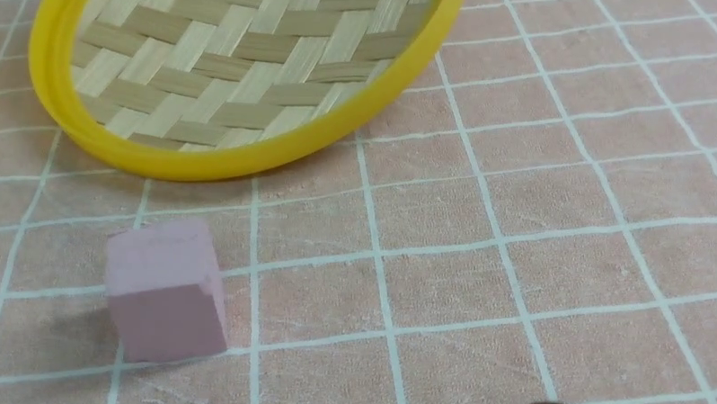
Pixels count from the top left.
[request] Which is closer to where the photo was taken from, point [260, 179] or the pink cube near [164, 291]?
[reply] The pink cube near [164, 291]
[request] What depth does the camera see point [358, 52] at?
[reply] 38.4 centimeters
[request] Where along the depth axis is point [438, 330], counting from the camera?
[reply] 28.7 centimeters
[request] How far into the scene is point [44, 146], counting from the camera?
[reply] 39.6 centimeters
[request] Of point [197, 59] and point [424, 202], which lies nearer to the camera?
[reply] Point [424, 202]
